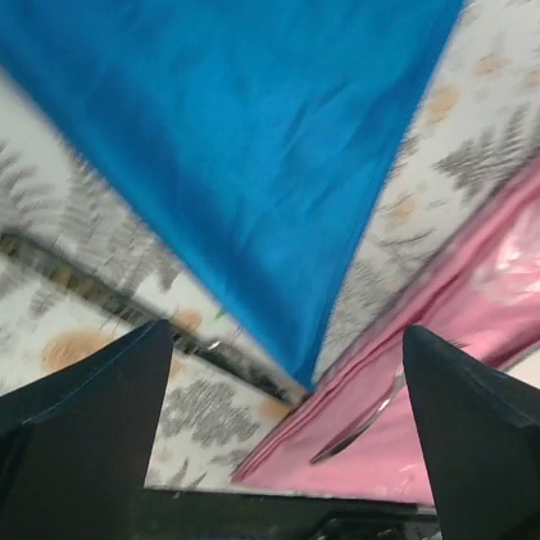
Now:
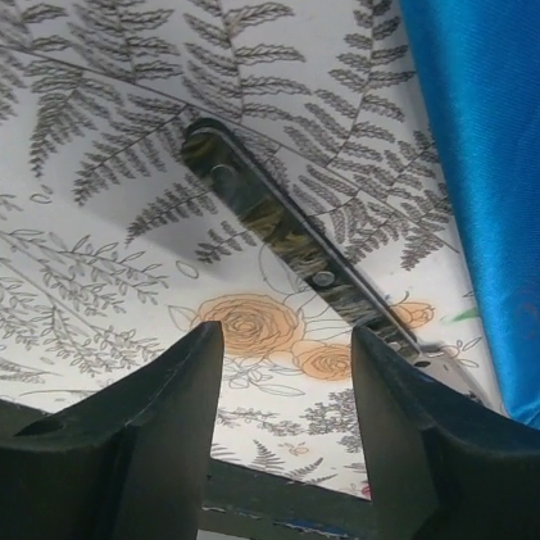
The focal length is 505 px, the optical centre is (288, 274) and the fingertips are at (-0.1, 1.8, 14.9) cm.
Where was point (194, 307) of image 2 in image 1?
[39, 352]
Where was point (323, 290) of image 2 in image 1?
[119, 312]
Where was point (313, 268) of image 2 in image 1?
[105, 299]
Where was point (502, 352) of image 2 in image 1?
[254, 330]
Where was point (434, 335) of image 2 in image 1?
[210, 331]
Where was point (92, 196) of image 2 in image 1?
out of view
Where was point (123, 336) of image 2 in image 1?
out of view
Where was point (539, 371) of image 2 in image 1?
[287, 339]
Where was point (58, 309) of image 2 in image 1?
out of view
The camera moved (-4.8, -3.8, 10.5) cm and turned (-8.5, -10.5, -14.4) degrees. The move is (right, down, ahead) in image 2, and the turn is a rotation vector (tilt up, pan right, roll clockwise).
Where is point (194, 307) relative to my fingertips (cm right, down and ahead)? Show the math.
Match in image 1: (39, 352)
Lens distortion: small
Without the rotation = (39, 352) rotated by (8.5, 10.5, 14.4) degrees = (144, 226)
Parallax in y = 226 - 307 = -81 px
Pixels from centre = 226 - 274 = -48 px
Depth = (focal length × move down - pixels from centre × move ahead) / parallax = (505 × (-3.8) - (-48) × 10.5) / (-81) = (-1919 - (-504)) / (-81) = -1415 / (-81) = 17.5 cm
Right of the camera = (x - centre x) × depth / focal length = (194 - 288) × 17.5 / 505 = -3.3 cm
Down from the camera = (y - centre y) × depth / focal length = (307 - 274) × 17.5 / 505 = 1.1 cm
From the fingertips = (right, down, depth) - fingertips = (-3.3, 1.1, 17.5) - (-0.1, 1.8, 14.9) = (-3.2, -0.7, 2.6) cm
Between the fingers? no
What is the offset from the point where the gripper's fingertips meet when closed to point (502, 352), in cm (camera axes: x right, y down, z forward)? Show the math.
Match in image 1: (254, 330)
Lens distortion: small
Without the rotation = (254, 330) rotated by (8.5, 10.5, 14.4) degrees = (343, 257)
Parallax in x = 343 - 502 = -159 px
Pixels from centre = 343 - 288 = 55 px
Depth = (focal length × move right - pixels from centre × move ahead) / parallax = (505 × (-4.8) - 55 × 10.5) / (-159) = (-2424 - 577.5) / (-159) = -3001.5 / (-159) = 18.9 cm
Right of the camera = (x - centre x) × depth / focal length = (502 - 288) × 18.9 / 505 = 8.0 cm
Down from the camera = (y - centre y) × depth / focal length = (352 - 274) × 18.9 / 505 = 2.9 cm
From the fingertips = (right, down, depth) - fingertips = (8.0, 2.9, 18.9) - (-0.1, 1.8, 14.9) = (8.1, 1.1, 4.0) cm
Between the fingers? no
